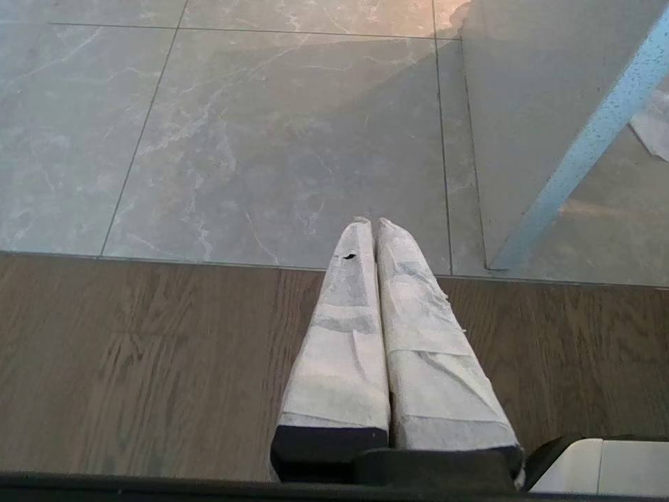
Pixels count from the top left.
**How far does the camera sit from the surface at (x=456, y=261)? Don't use digits.**
eighty-one centimetres

**How far does the camera sit from the surface at (x=254, y=416)? Don't use digits.**
sixty-seven centimetres

**How far does the camera sit from the surface at (x=148, y=196)? Don't use digits.**
eighty-six centimetres

**How far does the camera sit from the surface at (x=213, y=412)? Don't use digits.**
sixty-seven centimetres

